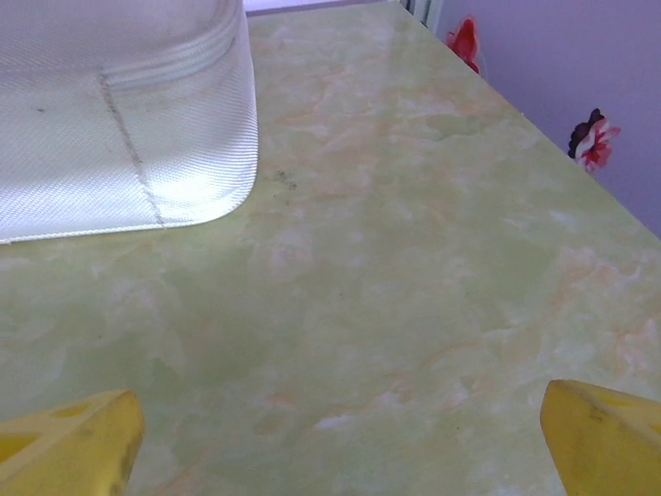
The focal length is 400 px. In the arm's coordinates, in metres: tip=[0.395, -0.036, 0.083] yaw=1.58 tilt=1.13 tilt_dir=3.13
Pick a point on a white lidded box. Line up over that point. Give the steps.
White lidded box: at (114, 114)
Spot straight below the gripper: (334, 471)
Error right in the image ≈ -0.086 m
Error up in the image ≈ 0.110 m
Image right, in the arm's axes = (cos(yaw), sin(yaw)) = (cos(1.58), sin(1.58)) = (-0.009, 1.000)
Image up, in the arm's axes = (-sin(yaw), cos(yaw)) = (-1.000, -0.009)
Move = error right * image right + error up * image up = -0.086 * (-0.009, 1.000) + 0.110 * (-1.000, -0.009) = (-0.109, -0.087) m
Goal = tip + move = (0.395, -0.036) + (-0.109, -0.087) = (0.286, -0.123) m
Length of the move = sqrt((-0.109)^2 + (-0.087)^2) = 0.139 m
Lined up to begin with (within 0.02 m)? 0.139 >= 0.02, so no
